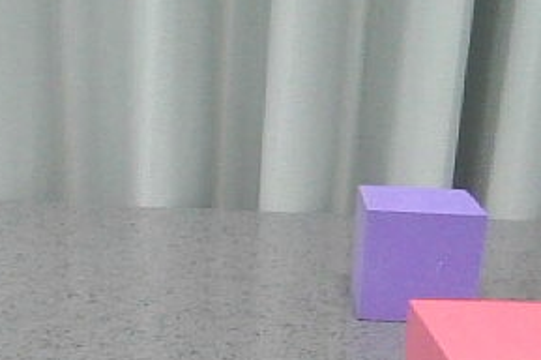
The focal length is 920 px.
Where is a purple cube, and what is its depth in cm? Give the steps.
Position in the image: (420, 235)
Endpoints: (354, 251), (481, 258)
Size in pixels = √((481 - 354)² + (258 - 251)²) = 127 px
Physical size ≈ 6.4 cm
Distance from the camera = focal length · physical size / size in pixels = 920 · 6.4 / 127 = 46.4 cm
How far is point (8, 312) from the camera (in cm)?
47.0
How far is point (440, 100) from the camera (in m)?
0.675
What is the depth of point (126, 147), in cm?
70.6
